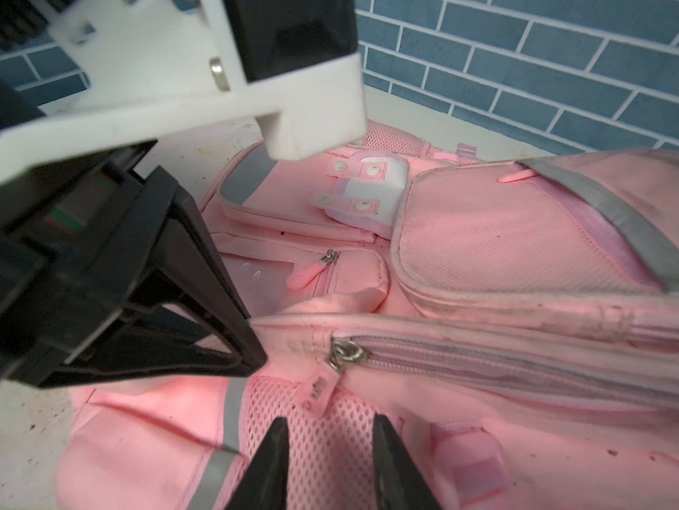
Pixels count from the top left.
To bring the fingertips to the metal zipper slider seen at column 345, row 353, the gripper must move 0.01 m right, 0.00 m up and 0.03 m forward.
